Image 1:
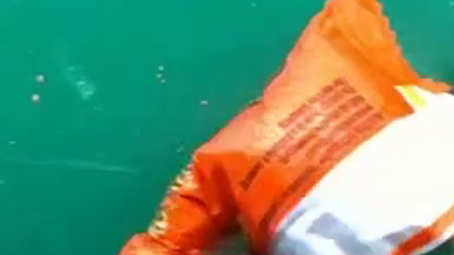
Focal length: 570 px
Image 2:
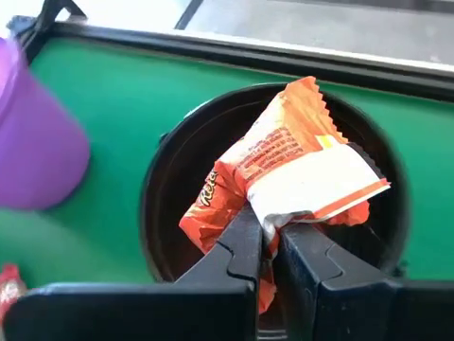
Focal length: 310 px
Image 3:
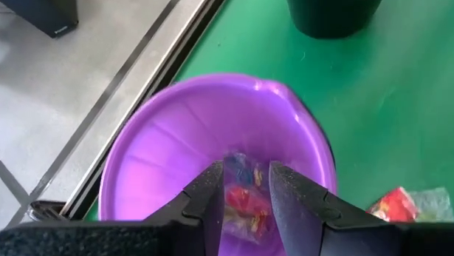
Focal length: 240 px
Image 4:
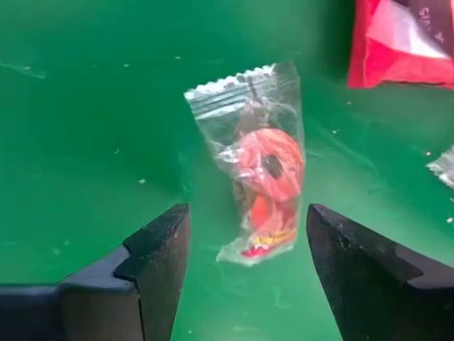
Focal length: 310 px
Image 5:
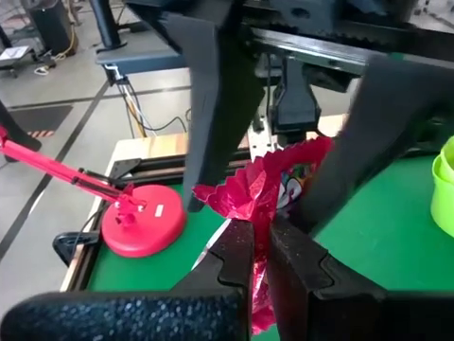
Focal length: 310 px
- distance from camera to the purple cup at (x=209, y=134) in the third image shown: 25.1 cm
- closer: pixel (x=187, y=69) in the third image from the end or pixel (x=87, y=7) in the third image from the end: Pixel (x=187, y=69) in the third image from the end
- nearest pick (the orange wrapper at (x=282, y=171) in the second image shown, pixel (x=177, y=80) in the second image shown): The orange wrapper at (x=282, y=171) in the second image shown
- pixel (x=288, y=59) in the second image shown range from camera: 32.5 cm
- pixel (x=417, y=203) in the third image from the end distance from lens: 22.8 cm
